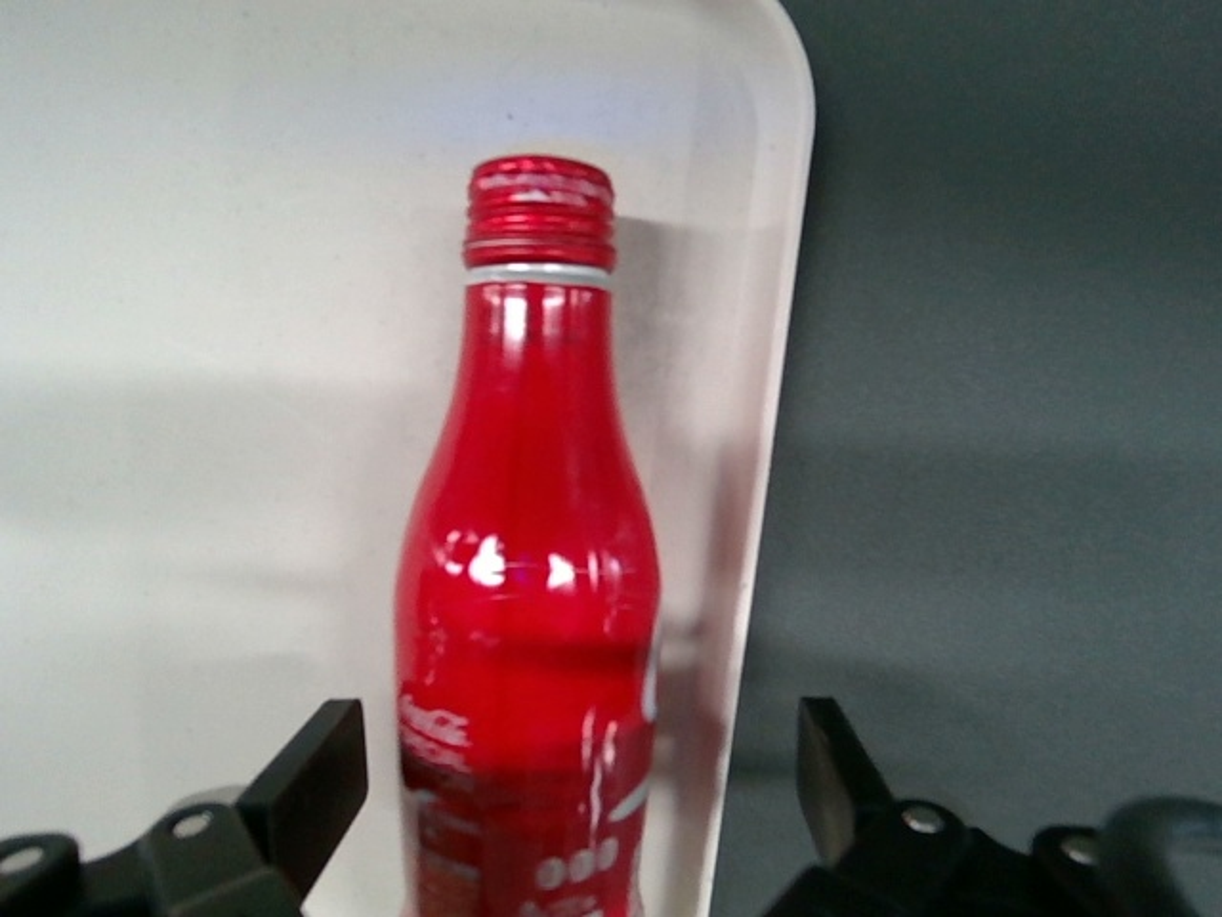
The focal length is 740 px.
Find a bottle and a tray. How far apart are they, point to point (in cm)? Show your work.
Bottle: pixel (526, 575), depth ≈ 12.3 cm
Tray: pixel (193, 287), depth ≈ 16.8 cm
Offset in the image plane ≈ 10.1 cm
Depth offset = 16.8 - 12.3 = 4.5 cm
Total distance = sqrt(offset in the image plane^2 + depth offset^2) = sqrt(10.1^2 + 4.5^2) = 11.1 cm
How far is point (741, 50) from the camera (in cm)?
16.3
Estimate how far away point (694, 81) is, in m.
0.166
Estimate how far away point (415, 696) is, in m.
0.130
